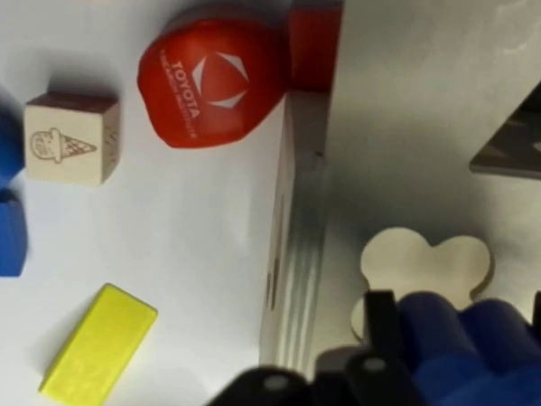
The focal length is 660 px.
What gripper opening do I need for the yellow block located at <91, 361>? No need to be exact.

0.03 metres

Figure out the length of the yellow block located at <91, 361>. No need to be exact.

0.06 metres

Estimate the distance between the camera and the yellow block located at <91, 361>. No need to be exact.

0.31 metres

